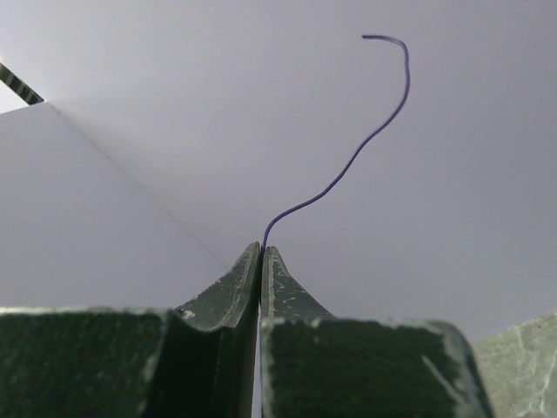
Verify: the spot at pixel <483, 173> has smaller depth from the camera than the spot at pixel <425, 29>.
no
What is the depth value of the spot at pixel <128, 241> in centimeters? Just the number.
58.3
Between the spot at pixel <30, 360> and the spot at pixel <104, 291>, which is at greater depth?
spot at pixel <104, 291>
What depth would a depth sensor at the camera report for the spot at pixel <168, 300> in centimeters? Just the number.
57.7
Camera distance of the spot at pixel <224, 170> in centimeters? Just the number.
61.3
